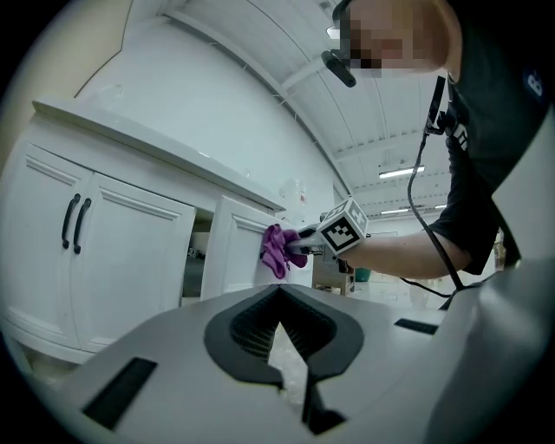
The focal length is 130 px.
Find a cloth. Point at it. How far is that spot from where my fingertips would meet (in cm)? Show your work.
Where the fingertips would meet: pixel (287, 281), depth ~ 11.0 cm
Cloth: pixel (276, 257), depth ~ 28.8 cm
Forward = object depth - fingertip depth = 28.8 - 11.0 = 17.8 cm
Right of the fingertips ~ -1.3 cm
Down from the fingertips ~ 3.0 cm
Distance = sqrt(forward**2 + right**2 + down**2) = sqrt(17.8**2 + (-1.3)**2 + 3.0**2) = 18.1 cm
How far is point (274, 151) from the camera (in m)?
1.43
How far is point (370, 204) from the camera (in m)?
4.53
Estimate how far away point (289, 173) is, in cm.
159.7
